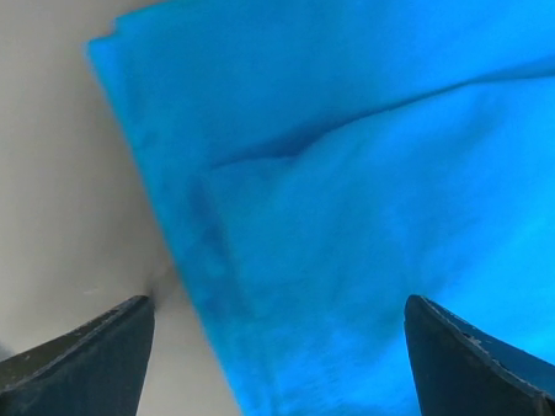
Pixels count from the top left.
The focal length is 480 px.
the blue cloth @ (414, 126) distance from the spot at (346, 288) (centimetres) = 5.3
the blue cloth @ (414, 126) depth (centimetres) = 13.6
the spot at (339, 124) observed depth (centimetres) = 13.5
